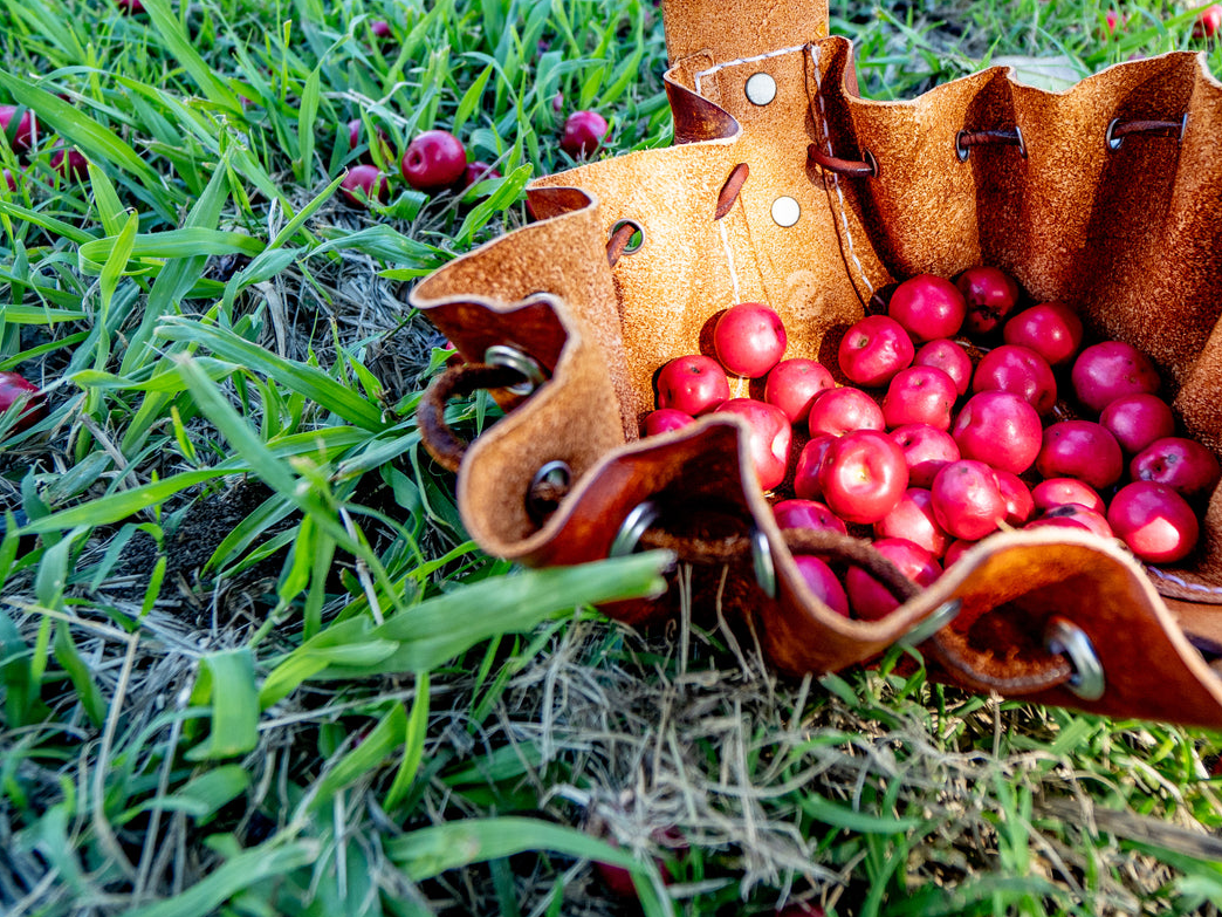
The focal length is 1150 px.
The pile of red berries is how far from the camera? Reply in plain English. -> Along the camera's viewing axis, the pile of red berries is 0.208 metres out.
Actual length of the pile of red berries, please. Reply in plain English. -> In real life, the pile of red berries is about 0.097 metres long.
